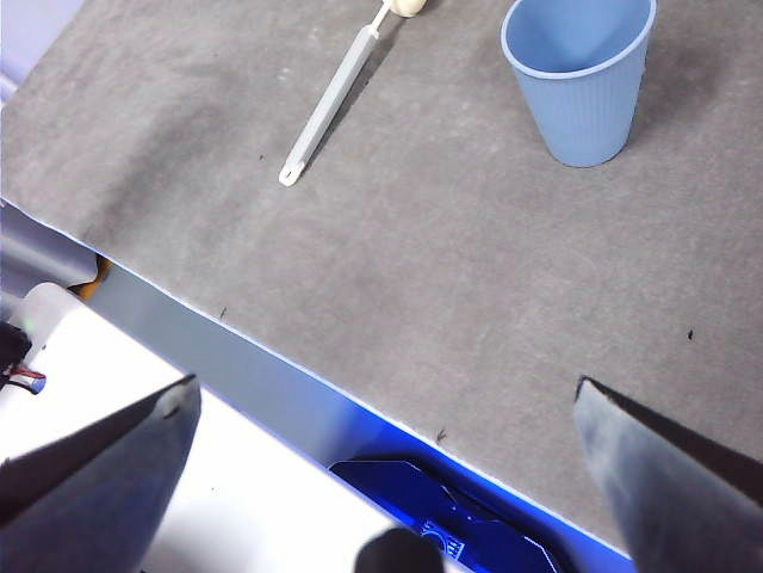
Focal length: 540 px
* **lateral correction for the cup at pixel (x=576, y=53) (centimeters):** right: 12.3
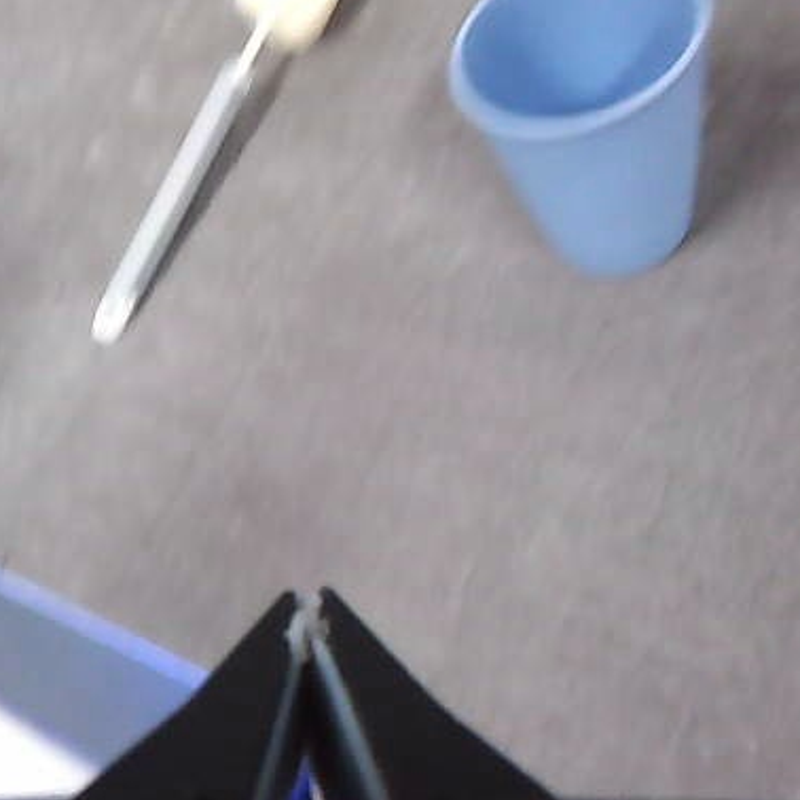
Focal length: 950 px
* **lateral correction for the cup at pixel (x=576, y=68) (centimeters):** right: 10.2
